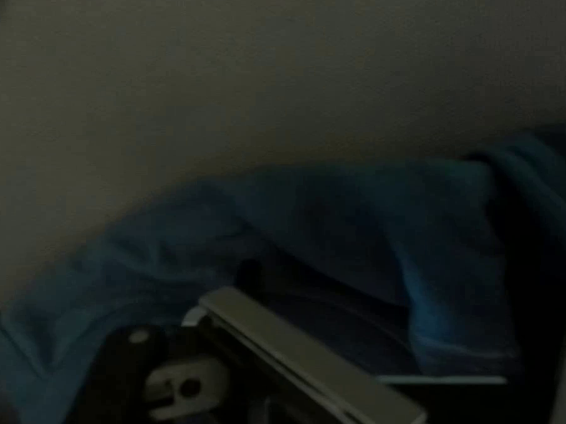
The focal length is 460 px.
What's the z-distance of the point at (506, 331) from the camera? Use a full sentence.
Seen from the camera, the point at (506, 331) lies at a depth of 14.5 cm.
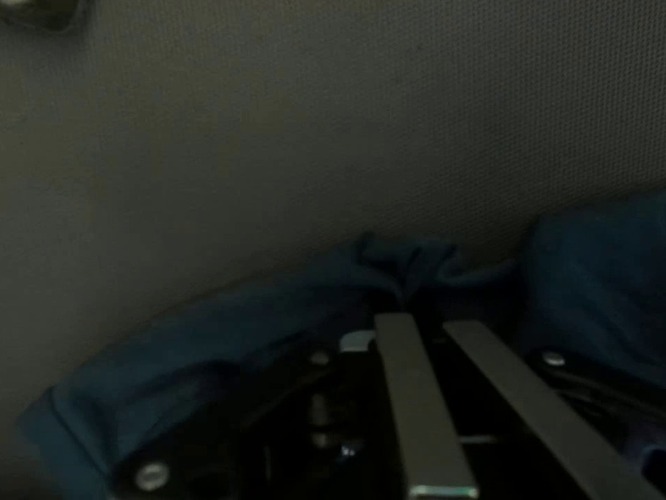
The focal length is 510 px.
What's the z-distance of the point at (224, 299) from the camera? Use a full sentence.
Seen from the camera, the point at (224, 299) lies at a depth of 16.7 cm.
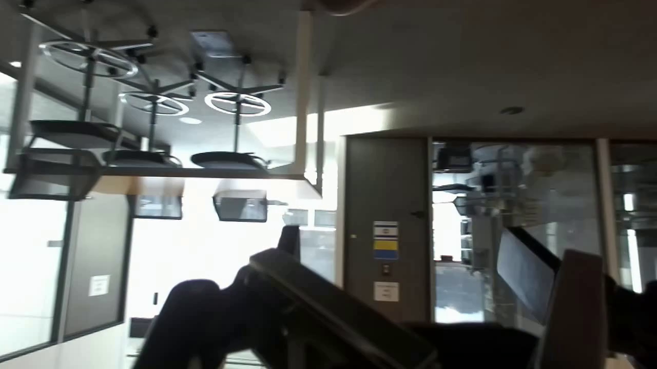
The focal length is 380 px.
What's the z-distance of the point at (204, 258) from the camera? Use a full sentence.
Seen from the camera, the point at (204, 258) lies at a depth of 504.1 cm.
